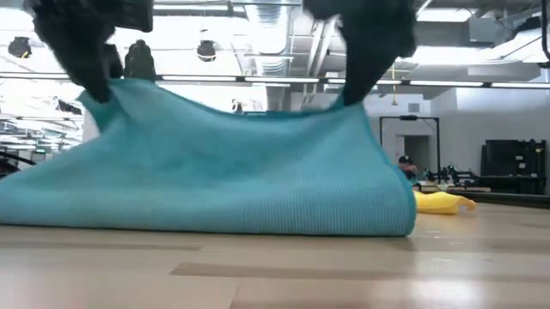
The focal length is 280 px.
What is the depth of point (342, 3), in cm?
29.3
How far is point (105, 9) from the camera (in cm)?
30.2
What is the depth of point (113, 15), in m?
0.311
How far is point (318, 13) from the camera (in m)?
0.313
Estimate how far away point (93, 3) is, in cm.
27.0
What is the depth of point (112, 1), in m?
0.292
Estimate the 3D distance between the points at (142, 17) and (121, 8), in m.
0.022
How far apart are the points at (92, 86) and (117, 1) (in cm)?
9.7
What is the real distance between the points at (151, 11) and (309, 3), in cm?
17.5
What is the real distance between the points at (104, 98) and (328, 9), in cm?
25.0
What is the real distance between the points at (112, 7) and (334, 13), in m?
0.241
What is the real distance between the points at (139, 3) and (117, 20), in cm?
4.2
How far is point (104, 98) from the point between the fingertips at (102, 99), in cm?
0.4
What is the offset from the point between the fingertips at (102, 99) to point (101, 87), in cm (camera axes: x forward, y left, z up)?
-0.4, -0.2, 1.1
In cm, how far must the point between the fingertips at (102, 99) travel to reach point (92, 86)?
1.4
